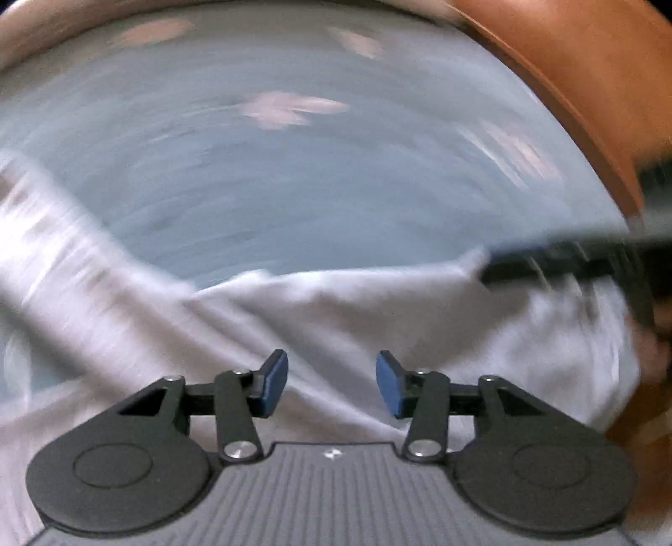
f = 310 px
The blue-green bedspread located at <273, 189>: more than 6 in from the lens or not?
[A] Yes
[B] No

A

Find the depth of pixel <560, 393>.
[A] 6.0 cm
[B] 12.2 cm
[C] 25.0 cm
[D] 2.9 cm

C

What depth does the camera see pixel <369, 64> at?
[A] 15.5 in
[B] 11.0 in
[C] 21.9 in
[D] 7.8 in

A

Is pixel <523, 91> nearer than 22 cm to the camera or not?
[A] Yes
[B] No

B

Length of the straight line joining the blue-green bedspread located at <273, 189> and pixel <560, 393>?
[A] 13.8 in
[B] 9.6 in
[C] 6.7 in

A

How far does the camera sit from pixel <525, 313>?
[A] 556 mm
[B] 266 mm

B

